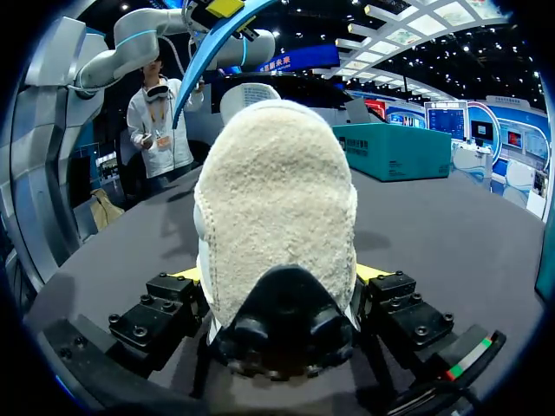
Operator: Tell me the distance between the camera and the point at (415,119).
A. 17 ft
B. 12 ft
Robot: A.
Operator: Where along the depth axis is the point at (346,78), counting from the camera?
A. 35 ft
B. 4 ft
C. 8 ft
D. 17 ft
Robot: D.
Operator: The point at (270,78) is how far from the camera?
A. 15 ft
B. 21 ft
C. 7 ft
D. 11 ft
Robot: C.
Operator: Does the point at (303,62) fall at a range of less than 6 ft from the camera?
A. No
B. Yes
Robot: A.
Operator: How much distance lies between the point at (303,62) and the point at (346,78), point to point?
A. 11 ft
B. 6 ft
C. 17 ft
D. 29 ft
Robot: B.
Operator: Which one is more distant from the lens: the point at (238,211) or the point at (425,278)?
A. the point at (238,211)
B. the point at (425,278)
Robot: B.
